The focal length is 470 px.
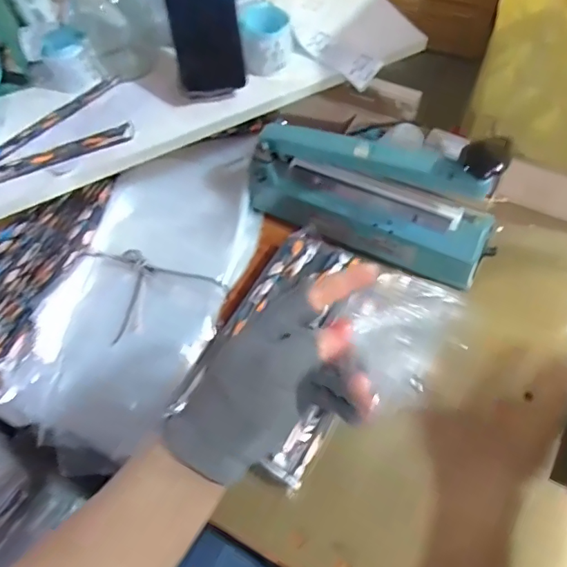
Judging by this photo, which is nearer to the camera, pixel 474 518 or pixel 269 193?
pixel 474 518

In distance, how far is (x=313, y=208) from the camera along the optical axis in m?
0.596

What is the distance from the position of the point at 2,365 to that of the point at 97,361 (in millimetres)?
107

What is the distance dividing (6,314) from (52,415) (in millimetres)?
137

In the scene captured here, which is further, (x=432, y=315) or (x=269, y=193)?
(x=269, y=193)

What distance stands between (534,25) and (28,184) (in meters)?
0.555

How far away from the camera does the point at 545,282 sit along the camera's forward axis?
0.538 metres

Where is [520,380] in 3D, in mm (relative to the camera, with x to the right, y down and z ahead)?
(251, 102, 485)

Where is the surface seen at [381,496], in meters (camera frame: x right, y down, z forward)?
(0.098, 0.211, 0.469)

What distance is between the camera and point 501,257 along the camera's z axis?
560mm

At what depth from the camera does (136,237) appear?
63.2 cm

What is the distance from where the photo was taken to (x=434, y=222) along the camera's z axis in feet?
1.689

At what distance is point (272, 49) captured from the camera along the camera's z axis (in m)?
0.554

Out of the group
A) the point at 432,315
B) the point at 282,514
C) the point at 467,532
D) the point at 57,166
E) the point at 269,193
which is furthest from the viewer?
the point at 269,193

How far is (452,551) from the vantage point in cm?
43.0

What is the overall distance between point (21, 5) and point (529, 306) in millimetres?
747

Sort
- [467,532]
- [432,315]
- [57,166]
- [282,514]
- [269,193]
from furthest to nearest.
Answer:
1. [269,193]
2. [57,166]
3. [282,514]
4. [467,532]
5. [432,315]

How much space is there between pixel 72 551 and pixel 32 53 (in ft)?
1.949

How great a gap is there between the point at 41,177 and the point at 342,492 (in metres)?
0.474

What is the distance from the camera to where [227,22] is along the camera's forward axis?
51.1 centimetres

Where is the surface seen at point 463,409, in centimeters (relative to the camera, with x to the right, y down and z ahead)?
(18.5, 12.9, 47.6)

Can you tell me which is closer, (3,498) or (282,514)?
(282,514)

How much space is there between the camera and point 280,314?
0.291 meters
